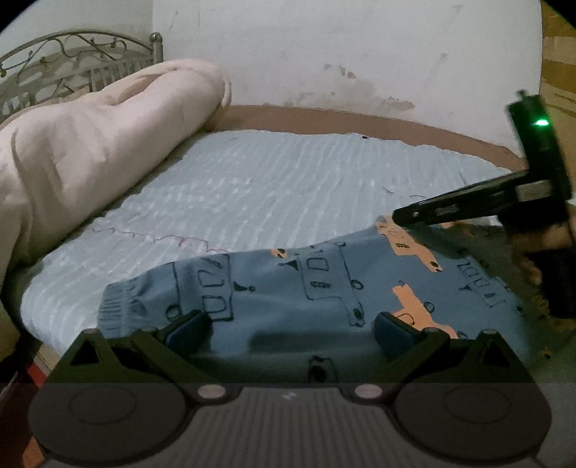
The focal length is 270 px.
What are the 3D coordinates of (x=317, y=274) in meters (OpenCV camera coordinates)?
(0.019, 0.019, 0.192)

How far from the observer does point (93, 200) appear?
1.008 ft

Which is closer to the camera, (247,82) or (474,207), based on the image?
(474,207)

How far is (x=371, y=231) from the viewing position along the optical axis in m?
0.257

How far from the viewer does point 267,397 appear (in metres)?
0.056

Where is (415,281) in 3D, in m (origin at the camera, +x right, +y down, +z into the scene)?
(0.104, 0.027, 0.207)

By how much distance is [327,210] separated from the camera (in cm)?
31.9

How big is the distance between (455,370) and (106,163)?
1.429ft

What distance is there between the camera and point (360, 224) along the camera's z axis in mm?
291

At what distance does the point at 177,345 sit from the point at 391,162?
486 mm

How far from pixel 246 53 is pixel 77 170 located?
137.1 centimetres

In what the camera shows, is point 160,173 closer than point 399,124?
Yes

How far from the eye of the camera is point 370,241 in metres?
0.235

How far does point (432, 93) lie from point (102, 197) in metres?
1.462

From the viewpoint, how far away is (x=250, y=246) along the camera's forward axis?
0.262m

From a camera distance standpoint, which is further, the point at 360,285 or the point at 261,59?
the point at 261,59

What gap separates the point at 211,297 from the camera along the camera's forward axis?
0.156m

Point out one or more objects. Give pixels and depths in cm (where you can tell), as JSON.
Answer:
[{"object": "light blue bedspread", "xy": [273, 187], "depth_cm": 37.9}, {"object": "ribbed cuff", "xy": [116, 309], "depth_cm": 13.2}, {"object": "rolled cream duvet", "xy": [90, 151], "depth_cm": 28.8}, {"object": "blue pants", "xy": [324, 284], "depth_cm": 18.9}, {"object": "floor", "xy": [21, 367]}]
